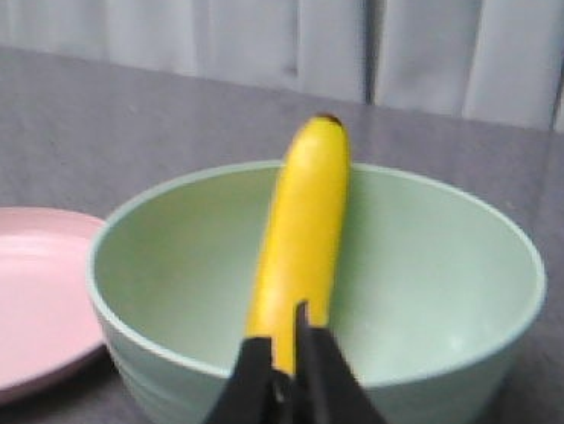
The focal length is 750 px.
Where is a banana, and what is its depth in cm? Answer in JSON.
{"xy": [299, 249], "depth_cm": 37.6}
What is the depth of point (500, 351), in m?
0.271
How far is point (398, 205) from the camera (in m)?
0.415
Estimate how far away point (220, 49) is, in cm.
89.8
